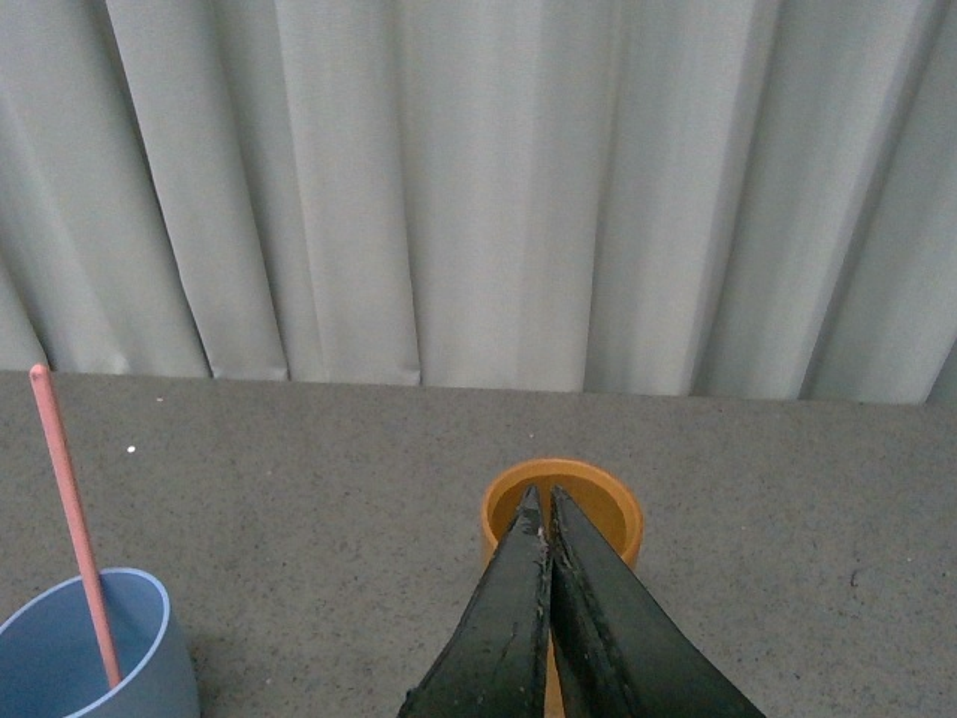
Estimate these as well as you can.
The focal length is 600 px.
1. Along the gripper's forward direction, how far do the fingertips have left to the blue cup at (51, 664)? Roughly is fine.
Approx. 10 cm.
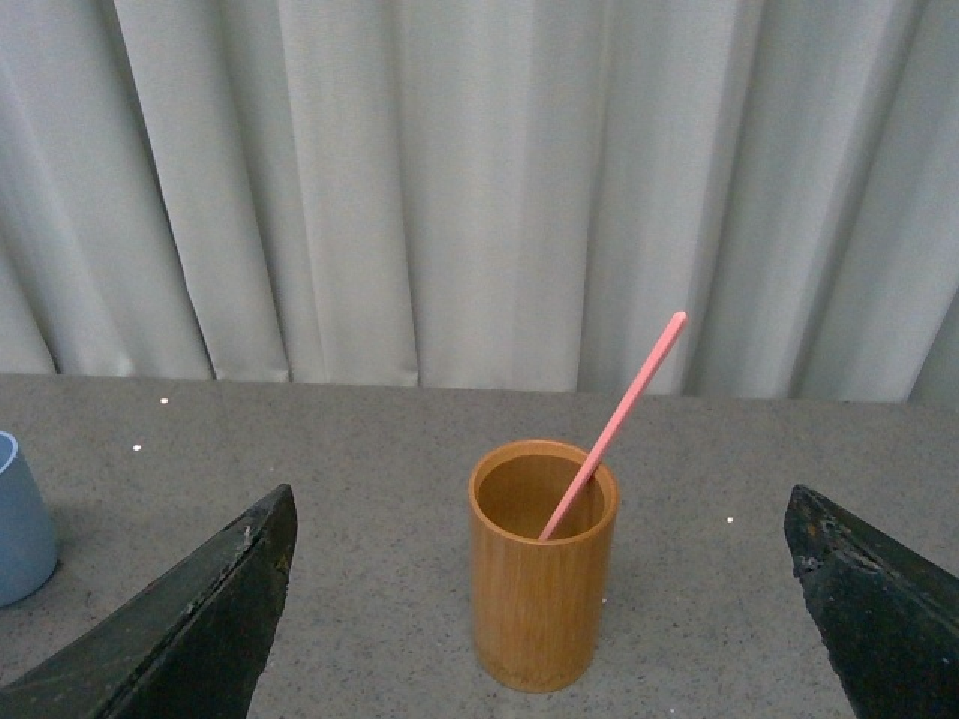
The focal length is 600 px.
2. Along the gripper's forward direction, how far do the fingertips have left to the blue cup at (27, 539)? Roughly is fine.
Approx. 21 cm.
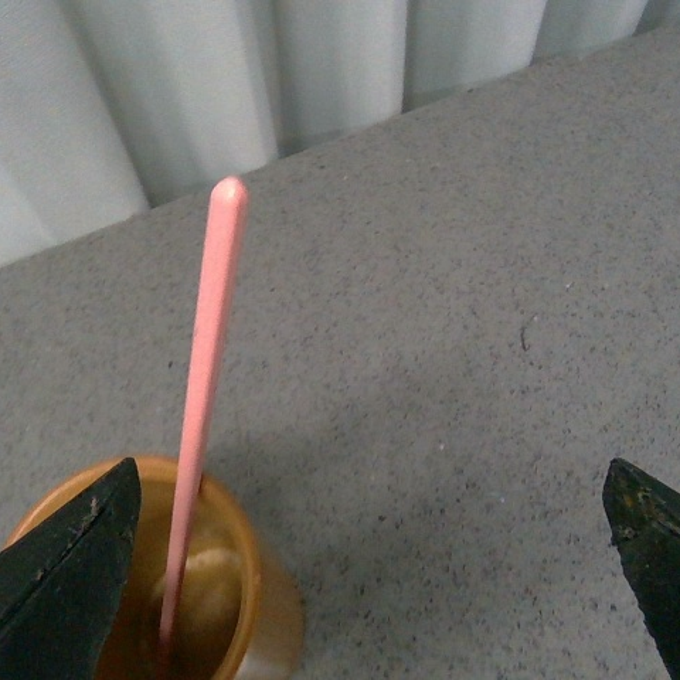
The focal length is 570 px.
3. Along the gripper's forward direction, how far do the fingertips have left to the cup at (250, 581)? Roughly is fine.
Approx. 3 cm.
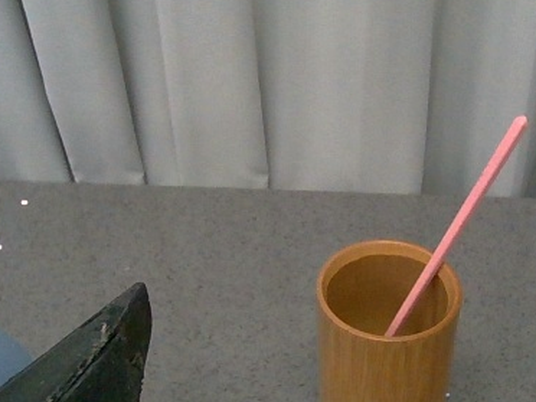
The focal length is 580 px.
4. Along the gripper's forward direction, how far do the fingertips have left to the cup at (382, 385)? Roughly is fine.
Approx. 13 cm.
